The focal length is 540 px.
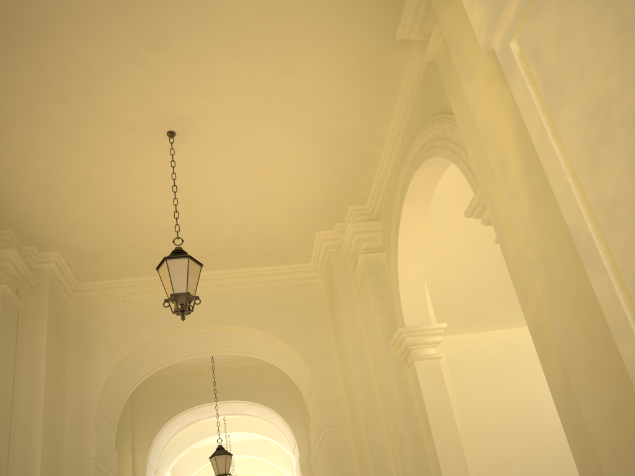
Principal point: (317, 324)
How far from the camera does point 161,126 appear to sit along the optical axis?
21.4 feet

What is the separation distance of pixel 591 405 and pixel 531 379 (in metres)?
12.7

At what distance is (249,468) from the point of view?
1003 inches

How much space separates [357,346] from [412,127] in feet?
11.0

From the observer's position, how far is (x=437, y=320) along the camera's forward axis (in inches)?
544

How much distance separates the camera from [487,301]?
1320cm

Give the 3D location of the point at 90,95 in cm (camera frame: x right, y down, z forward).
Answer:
(-249, -252, 596)

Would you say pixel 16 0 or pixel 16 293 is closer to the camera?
pixel 16 0

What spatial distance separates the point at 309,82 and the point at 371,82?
0.75 m

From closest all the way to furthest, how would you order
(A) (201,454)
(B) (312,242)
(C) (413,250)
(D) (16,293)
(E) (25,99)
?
(E) (25,99)
(C) (413,250)
(D) (16,293)
(B) (312,242)
(A) (201,454)

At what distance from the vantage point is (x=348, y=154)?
24.6ft

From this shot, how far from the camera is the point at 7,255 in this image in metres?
7.53

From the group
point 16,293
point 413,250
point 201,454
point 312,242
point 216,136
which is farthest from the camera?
point 201,454

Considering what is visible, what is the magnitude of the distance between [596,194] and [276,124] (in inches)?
215

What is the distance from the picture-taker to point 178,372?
13689 millimetres

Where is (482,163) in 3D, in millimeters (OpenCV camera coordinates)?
(1325, -1289, 4354)

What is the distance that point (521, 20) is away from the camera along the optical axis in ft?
7.51

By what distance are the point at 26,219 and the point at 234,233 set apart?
117 inches

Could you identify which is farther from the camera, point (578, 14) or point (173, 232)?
point (173, 232)

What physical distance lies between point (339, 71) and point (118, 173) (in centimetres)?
315

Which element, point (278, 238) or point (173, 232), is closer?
point (173, 232)

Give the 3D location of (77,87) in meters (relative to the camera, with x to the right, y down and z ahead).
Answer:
(-2.58, -2.56, 5.84)

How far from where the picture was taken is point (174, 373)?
13.7 meters
